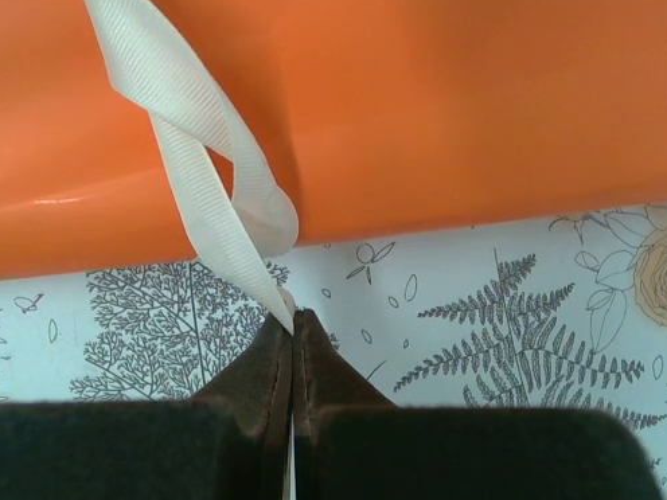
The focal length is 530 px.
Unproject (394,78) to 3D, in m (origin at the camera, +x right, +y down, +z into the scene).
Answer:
(0.017, -0.047, 0.145)

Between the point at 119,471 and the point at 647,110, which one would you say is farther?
the point at 647,110

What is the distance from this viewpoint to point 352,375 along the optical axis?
0.313 ft

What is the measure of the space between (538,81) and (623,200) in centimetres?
4.3

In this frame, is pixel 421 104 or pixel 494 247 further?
pixel 494 247

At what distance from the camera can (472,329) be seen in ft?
0.648

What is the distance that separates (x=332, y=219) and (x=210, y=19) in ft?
0.208

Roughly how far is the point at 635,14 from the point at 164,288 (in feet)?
0.525

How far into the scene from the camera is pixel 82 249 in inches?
5.61

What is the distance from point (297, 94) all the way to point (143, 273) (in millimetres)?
80

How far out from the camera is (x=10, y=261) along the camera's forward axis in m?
0.142

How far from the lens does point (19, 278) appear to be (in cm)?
16.6

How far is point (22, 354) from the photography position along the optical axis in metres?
0.167

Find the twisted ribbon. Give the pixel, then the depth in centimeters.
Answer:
(191,159), 12.6 centimeters

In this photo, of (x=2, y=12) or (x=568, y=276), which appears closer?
(x=2, y=12)

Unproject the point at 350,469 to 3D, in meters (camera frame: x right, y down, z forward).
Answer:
(0.001, 0.014, 0.032)

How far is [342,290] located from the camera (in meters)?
0.187

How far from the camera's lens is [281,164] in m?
0.145

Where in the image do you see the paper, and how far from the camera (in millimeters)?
(474, 78), 147 millimeters
